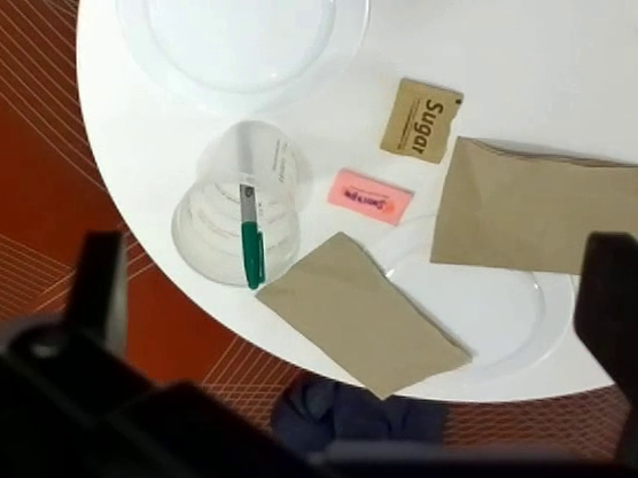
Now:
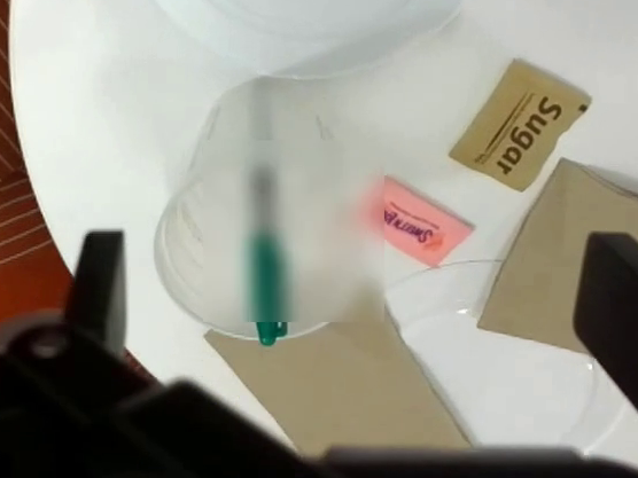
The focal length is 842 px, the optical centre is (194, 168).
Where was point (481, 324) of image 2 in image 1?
[434, 260]
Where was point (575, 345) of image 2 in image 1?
[514, 266]
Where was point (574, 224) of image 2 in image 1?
[481, 180]
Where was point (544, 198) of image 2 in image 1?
[454, 166]
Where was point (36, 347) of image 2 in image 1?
on the gripper
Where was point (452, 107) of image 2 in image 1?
[370, 116]
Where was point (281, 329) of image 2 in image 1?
[264, 279]
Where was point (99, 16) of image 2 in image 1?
[134, 101]
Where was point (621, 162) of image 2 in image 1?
[498, 132]
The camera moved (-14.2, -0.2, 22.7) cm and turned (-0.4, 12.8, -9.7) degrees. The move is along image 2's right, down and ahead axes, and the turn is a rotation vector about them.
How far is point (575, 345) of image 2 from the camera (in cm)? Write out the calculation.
Same point in image 1: (514, 266)
Lens distortion: small
With the camera's turn undone = (514, 266) rotated by (0.4, -12.8, 9.7) degrees = (294, 289)
Shift in x = 294 - 575 = -281 px
Pixels from centre = 294 - 194 = 100 px
Depth = (focal length × move right - pixels from centre × move ahead) / shift = (842 × (-14.2) - 100 × 22.7) / (-281) = (-11956.4 - 2270) / (-281) = -14226.4 / (-281) = 50.6 cm
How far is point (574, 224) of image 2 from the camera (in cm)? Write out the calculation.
Same point in image 1: (481, 180)
Lens distortion: small
With the camera's turn undone = (481, 180) rotated by (0.4, -12.8, 9.7) degrees = (278, 204)
Shift in x = 278 - 574 = -296 px
Pixels from centre = 278 - 194 = 84 px
Depth = (focal length × move right - pixels from centre × move ahead) / shift = (842 × (-14.2) - 84 × 22.7) / (-296) = (-11956.4 - 1906.8) / (-296) = -13863.2 / (-296) = 46.8 cm
